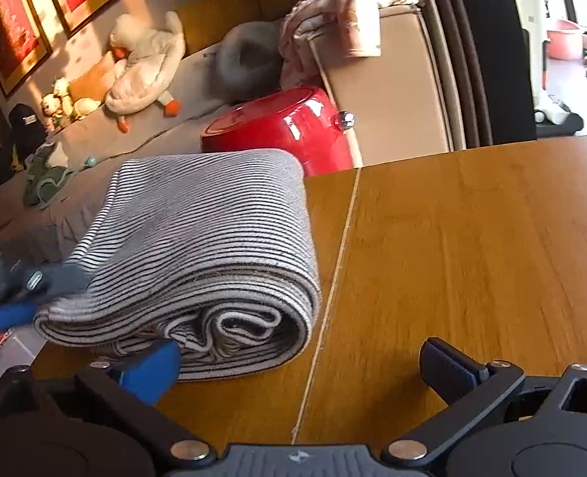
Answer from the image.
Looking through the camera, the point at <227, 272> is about 15.6 cm away.
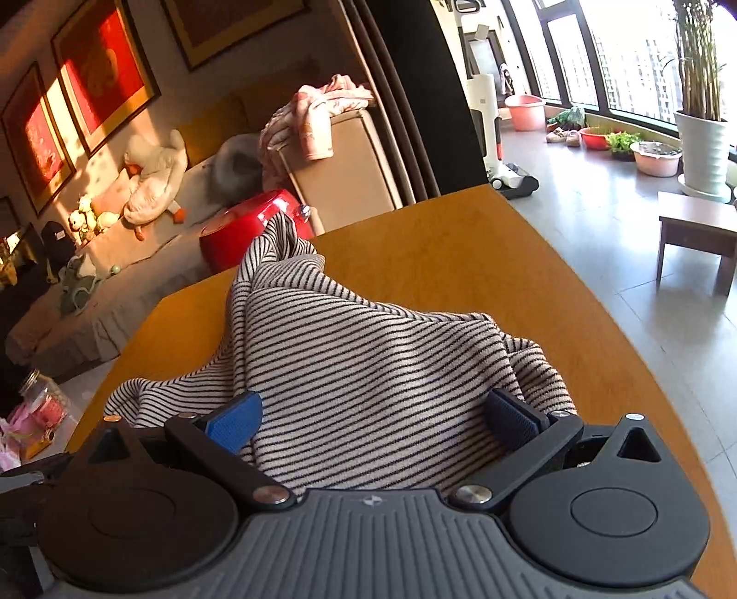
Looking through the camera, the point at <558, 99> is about 258.8 cm away.
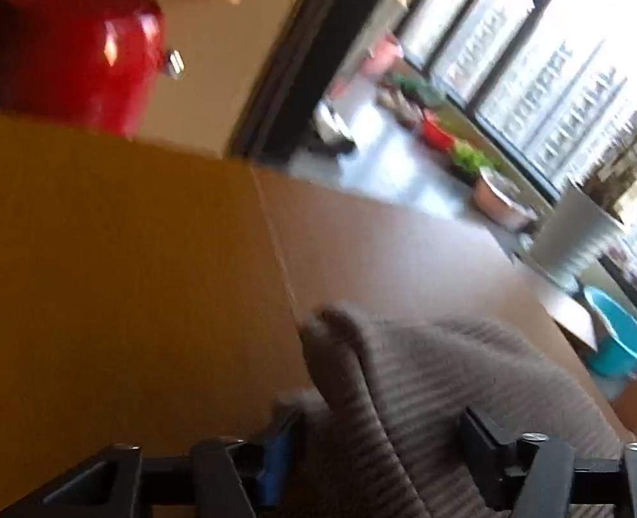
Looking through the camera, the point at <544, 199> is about 227.1 cm away.
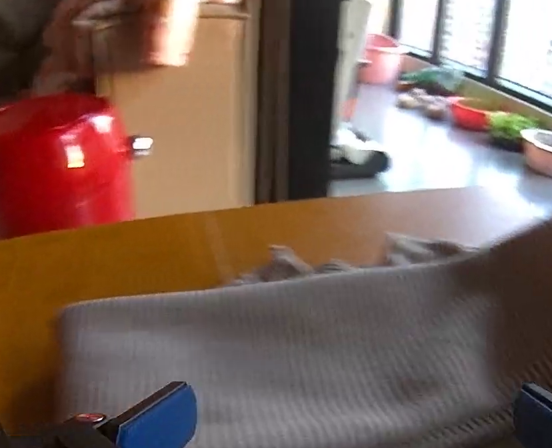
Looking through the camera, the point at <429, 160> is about 205.9 cm away.
